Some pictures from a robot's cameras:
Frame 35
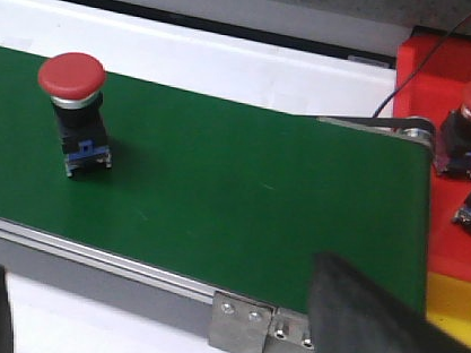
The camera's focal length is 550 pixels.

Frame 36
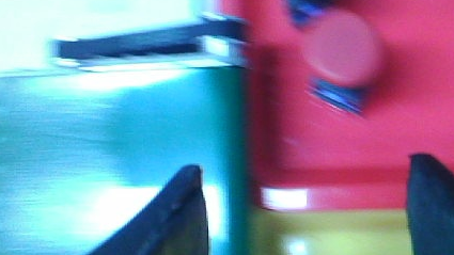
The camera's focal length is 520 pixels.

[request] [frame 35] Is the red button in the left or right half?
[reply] left
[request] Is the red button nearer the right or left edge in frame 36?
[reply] right
